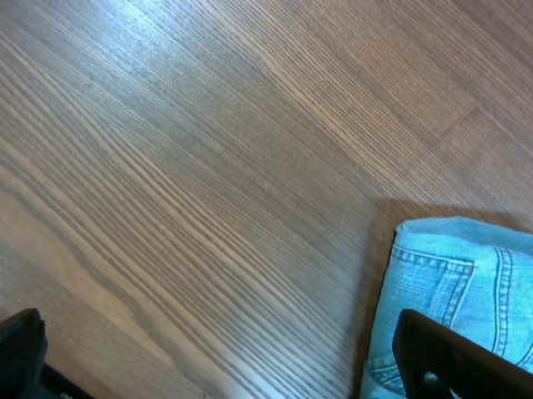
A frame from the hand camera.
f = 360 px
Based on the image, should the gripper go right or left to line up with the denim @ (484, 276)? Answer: right
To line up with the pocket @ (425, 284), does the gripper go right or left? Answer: right
